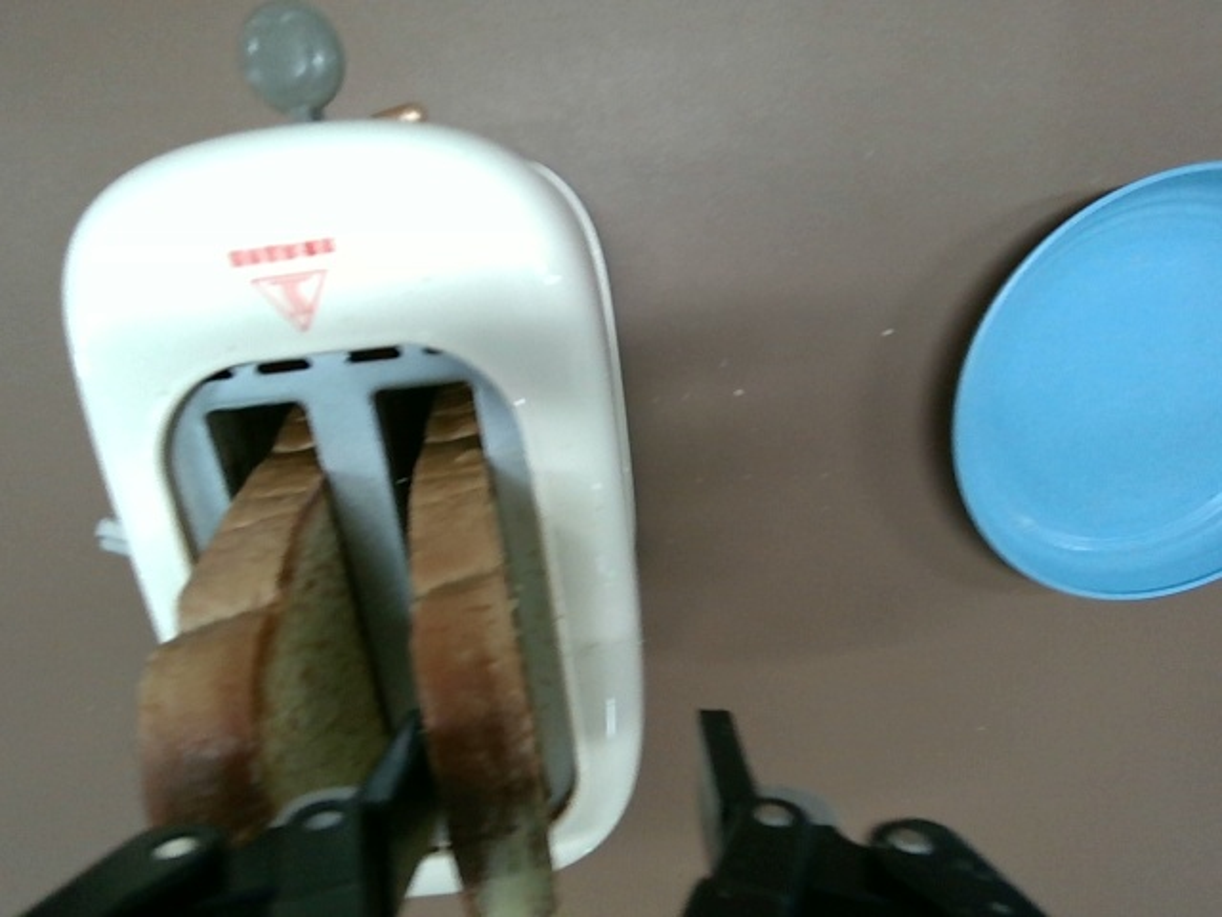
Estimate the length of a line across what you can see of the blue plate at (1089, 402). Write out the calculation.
Actual size ≈ 18.4 cm
Opposite edges: (1087, 209), (1087, 595)
Size in pixels = 595 - 209 = 386 px
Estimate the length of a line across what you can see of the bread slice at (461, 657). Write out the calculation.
Actual size ≈ 1.8 cm
Opposite edges: (412, 666), (518, 647)
Size in pixels = sqrt((518 - 412)^2 + (666 - 647)^2) = 108 px
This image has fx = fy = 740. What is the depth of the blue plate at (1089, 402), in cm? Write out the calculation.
Distance = focal length * actual size / size in pixels = 740 * 18.4 / 386 = 35.3 cm
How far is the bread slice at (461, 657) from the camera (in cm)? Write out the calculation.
Distance = focal length * actual size / size in pixels = 740 * 1.8 / 108 = 12.3 cm
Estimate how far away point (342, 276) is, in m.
0.167
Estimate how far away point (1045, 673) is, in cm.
40.1
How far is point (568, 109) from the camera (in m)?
0.307
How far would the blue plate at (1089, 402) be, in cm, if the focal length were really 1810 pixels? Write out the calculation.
Distance = focal length * actual size / size in pixels = 1810 * 18.4 / 386 = 86.3 cm
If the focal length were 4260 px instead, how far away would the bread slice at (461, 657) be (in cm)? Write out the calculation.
Distance = focal length * actual size / size in pixels = 4260 * 1.8 / 108 = 71.0 cm
